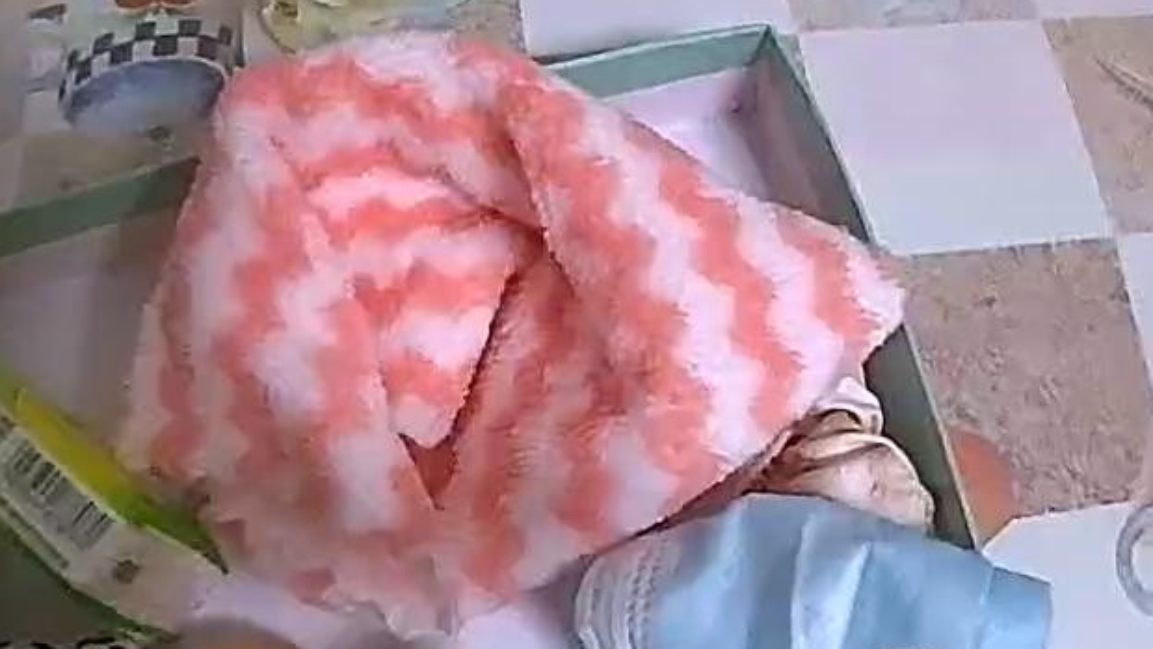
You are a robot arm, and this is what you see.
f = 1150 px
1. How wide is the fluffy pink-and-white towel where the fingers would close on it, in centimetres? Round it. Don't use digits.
Ten centimetres
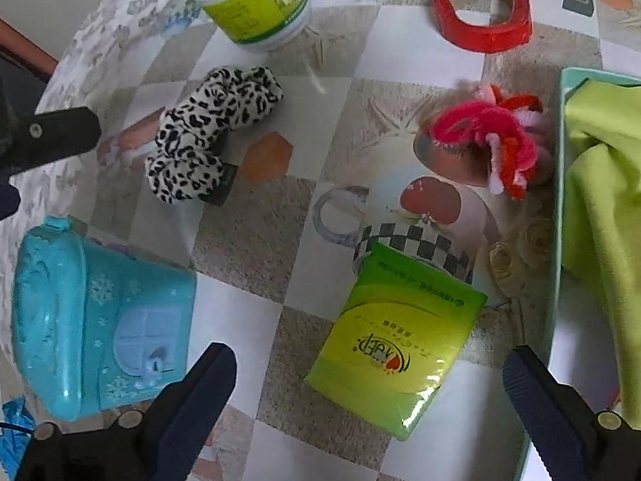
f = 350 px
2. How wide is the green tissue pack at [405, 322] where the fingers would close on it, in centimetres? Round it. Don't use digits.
Four centimetres
